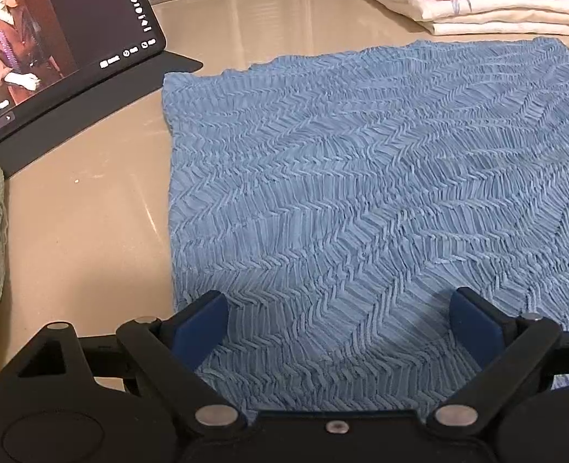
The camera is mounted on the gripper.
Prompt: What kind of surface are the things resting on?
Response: They are resting on a smooth beige tabletop.

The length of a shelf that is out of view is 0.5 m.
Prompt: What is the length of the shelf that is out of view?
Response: 0.5 m

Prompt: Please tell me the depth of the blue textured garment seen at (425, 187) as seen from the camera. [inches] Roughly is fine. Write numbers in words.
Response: eight inches

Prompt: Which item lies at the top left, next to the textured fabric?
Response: A dark item with a printed picture

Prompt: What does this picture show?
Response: A blue cloth with a zigzag texture lies flat in front of a black gripper, with a dark printed item and a pale folded cloth partly visible behind it.

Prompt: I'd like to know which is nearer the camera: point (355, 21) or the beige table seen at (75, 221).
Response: the beige table seen at (75, 221)

